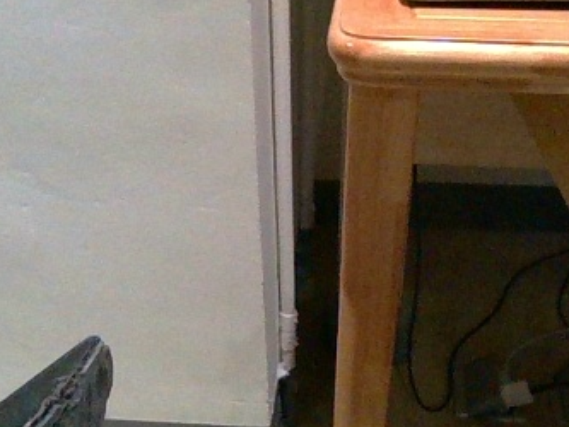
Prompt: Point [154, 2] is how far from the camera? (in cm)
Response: 64.4 cm.

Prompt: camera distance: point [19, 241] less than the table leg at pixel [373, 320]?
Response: No.

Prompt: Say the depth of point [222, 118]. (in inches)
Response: Maybe 27.7 in.

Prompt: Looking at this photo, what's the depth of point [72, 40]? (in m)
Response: Point [72, 40] sits about 0.666 m away.

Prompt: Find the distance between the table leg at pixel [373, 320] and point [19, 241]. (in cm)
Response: I'd say 50.1 cm.

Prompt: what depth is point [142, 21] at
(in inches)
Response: The camera is 25.7 in from point [142, 21].

